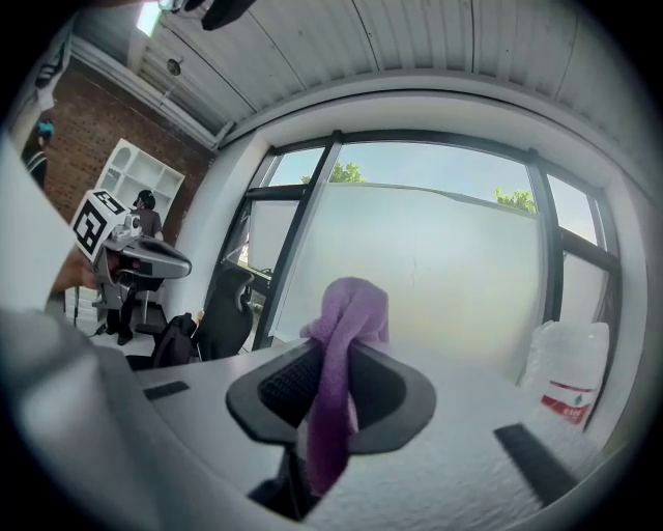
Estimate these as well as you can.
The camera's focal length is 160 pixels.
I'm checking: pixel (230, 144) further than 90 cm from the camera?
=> Yep.
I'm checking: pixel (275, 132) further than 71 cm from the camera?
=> Yep.
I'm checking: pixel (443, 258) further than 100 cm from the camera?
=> Nope.
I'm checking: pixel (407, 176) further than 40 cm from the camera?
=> Yep.
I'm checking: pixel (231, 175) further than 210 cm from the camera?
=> Nope.
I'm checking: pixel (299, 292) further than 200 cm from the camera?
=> Nope.
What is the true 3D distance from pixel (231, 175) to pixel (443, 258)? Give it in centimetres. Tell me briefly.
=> Pixel (231, 175) and pixel (443, 258) sit about 194.2 cm from each other.
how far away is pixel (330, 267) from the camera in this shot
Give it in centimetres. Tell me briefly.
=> The estimated depth of pixel (330, 267) from the camera is 104.3 cm.
